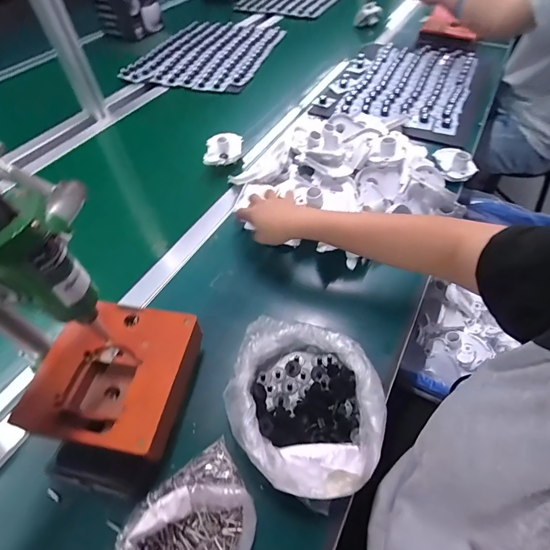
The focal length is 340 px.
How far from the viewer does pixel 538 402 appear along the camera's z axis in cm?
23.5

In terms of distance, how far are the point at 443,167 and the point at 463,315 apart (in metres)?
0.31

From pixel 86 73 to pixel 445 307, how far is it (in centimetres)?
91.9

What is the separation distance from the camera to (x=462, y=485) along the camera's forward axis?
10.52 inches

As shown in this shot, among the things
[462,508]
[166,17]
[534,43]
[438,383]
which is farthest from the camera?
[166,17]

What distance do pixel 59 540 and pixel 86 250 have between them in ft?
2.69

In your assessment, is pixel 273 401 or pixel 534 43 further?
pixel 534 43

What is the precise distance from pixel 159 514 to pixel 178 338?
168 mm

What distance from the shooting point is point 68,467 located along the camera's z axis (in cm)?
35.2

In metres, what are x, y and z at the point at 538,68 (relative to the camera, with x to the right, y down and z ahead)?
(0.634, -0.497, 0.813)

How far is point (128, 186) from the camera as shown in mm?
983

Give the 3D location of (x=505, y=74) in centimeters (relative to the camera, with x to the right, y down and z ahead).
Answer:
(58.4, -50.8, 85.6)

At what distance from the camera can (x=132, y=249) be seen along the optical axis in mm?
1094

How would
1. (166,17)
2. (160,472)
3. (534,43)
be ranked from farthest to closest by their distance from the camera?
(166,17), (534,43), (160,472)

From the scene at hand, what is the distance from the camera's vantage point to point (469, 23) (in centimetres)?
84.7

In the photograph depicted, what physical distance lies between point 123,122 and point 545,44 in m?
1.01

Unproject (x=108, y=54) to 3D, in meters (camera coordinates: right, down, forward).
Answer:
(-0.558, -0.741, 1.136)

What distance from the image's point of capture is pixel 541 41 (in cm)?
73.9

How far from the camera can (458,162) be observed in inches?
24.68

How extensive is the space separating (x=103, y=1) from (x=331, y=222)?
1.12 m

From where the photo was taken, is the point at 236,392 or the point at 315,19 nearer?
the point at 236,392

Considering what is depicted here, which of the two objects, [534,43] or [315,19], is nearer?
[534,43]

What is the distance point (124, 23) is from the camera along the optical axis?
1.06 meters
